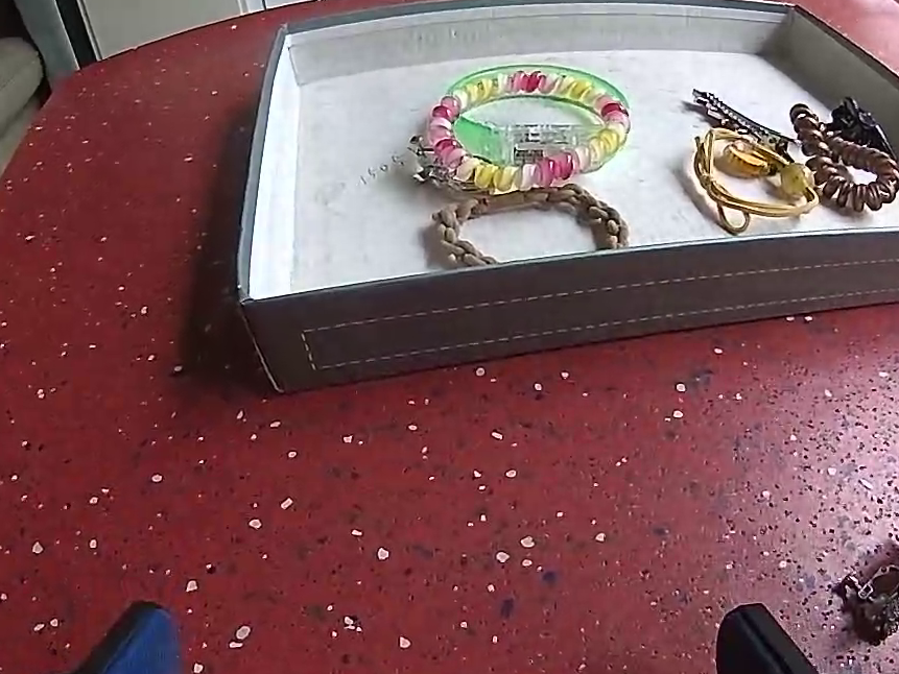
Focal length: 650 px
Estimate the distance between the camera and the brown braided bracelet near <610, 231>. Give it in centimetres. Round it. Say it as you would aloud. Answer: twenty centimetres
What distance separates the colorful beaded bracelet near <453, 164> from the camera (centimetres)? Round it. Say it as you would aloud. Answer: twenty centimetres
